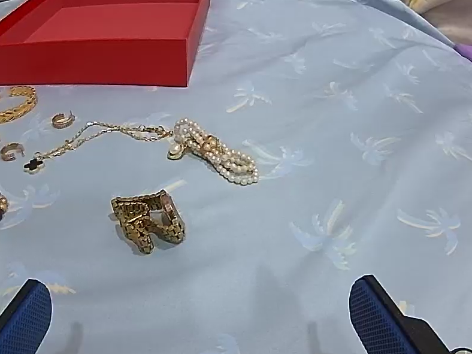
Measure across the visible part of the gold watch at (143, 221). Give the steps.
Real span ~ 3.1 cm
Edge pixels: (121, 229), (177, 210)
Span in pixels = sqrt((177 - 121)**2 + (229 - 210)**2) = 59 px
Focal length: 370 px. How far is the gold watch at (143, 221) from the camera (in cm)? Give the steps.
Distance = focal length * real span / span in pixels = 370 * 3.1 / 59 = 19.4 cm
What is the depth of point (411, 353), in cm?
7.1
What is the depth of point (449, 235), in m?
0.20
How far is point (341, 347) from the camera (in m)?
0.14
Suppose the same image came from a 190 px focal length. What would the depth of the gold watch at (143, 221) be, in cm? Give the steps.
Distance = focal length * real span / span in pixels = 190 * 3.1 / 59 = 10.0 cm
